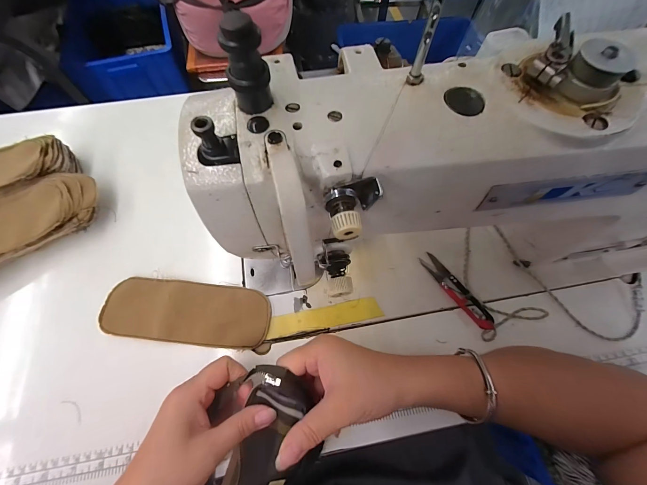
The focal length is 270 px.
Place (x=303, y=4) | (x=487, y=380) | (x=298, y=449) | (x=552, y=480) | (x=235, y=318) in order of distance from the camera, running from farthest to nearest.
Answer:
(x=303, y=4), (x=552, y=480), (x=235, y=318), (x=487, y=380), (x=298, y=449)

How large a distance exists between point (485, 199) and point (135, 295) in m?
0.37

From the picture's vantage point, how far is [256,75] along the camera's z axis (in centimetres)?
12.9

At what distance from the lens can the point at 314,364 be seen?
0.24 metres

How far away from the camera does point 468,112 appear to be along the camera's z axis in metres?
0.14

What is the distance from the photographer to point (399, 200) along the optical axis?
6.14 inches

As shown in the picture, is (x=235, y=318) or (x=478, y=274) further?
(x=478, y=274)

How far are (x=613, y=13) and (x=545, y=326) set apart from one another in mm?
430

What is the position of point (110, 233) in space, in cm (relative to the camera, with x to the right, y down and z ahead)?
(-28.8, -1.2, 36.8)

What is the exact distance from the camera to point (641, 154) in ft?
0.50

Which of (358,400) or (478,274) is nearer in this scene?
(358,400)

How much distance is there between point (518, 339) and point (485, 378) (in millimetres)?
114

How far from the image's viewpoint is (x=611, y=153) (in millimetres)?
150

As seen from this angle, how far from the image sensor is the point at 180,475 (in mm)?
196

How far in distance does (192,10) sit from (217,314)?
92.6 centimetres

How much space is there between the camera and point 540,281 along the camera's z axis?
0.34 metres

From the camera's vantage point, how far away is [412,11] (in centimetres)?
163.7

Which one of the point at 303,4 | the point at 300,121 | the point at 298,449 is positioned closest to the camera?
the point at 300,121

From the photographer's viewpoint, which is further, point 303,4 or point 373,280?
point 303,4

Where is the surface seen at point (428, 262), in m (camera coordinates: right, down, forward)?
(0.132, 0.025, 0.344)

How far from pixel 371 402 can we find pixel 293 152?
201 millimetres

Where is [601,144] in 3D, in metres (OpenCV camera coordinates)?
(0.146, -0.051, 0.144)

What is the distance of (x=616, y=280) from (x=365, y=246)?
30.6 centimetres
